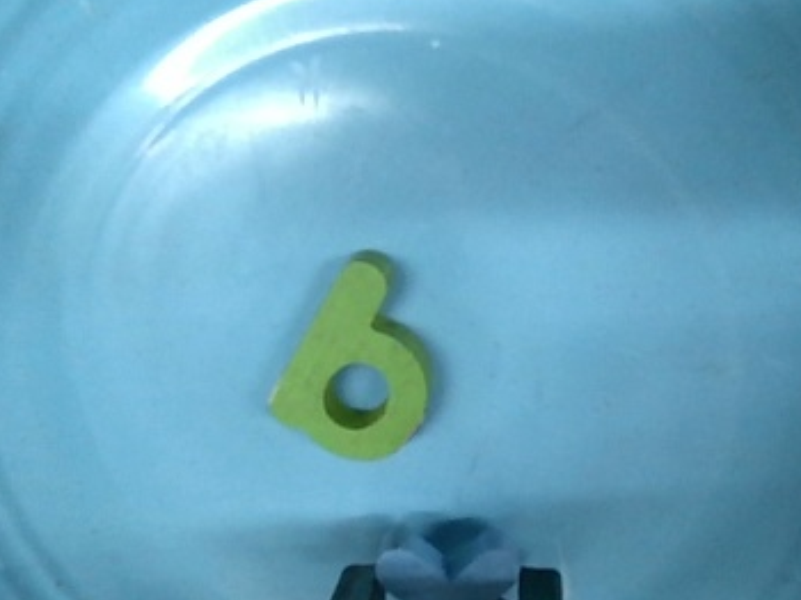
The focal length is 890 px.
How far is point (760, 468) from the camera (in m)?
0.156
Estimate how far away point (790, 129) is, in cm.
13.7
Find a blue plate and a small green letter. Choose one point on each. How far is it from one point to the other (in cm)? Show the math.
Blue plate: at (200, 30), depth ~ 13.9 cm
Small green letter: at (351, 335), depth ~ 14.4 cm
Gap in the image plane ~ 5.3 cm
Depth gap = 14.4 - 13.9 = 0.5 cm
Total distance = sqrt(gap in the image plane**2 + depth gap**2) = sqrt(5.3**2 + 0.5**2) = 5.3 cm
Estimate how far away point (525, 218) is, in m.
0.147
